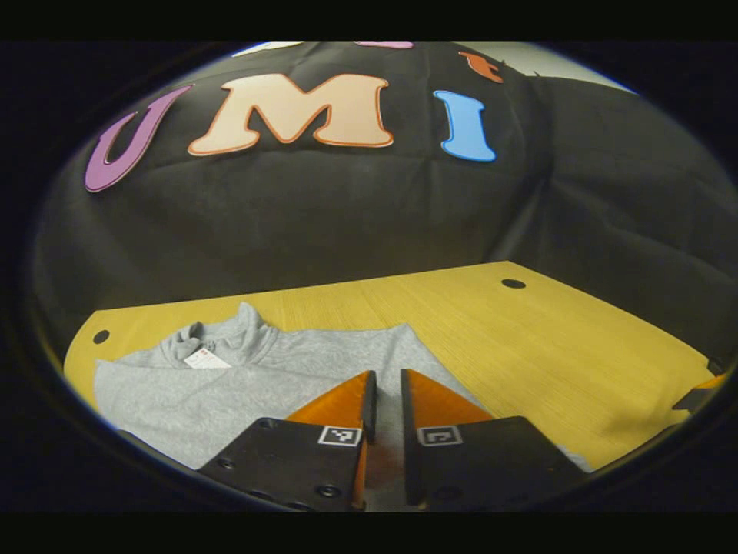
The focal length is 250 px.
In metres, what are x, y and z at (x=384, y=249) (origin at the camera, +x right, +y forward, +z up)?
(0.029, 0.455, 0.058)

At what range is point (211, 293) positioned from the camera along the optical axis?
431mm

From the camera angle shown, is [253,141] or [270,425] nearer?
[270,425]

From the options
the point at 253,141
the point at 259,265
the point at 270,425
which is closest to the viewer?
the point at 270,425

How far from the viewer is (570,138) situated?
420mm

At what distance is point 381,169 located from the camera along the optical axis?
395mm

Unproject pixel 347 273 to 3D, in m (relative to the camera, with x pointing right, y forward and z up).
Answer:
(-0.040, 0.463, 0.008)

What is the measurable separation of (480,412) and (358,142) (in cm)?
44.2

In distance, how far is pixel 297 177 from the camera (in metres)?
0.378

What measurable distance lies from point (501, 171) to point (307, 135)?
1.309 feet

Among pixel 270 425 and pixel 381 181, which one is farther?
pixel 381 181

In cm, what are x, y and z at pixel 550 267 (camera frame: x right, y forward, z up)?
(50.7, 55.3, 3.5)

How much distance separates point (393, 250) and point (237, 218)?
29.9 centimetres

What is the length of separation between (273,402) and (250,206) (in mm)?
357

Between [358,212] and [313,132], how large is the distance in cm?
18.7

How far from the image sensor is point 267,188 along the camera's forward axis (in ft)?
1.232

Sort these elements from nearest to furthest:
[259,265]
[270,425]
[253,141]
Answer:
[270,425] < [253,141] < [259,265]

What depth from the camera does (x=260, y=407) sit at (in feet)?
0.545

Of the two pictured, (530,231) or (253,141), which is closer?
(253,141)

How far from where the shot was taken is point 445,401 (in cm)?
10.1

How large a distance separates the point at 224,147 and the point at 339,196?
24.3 cm

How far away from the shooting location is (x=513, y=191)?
17.64 inches

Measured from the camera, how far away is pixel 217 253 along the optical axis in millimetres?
403
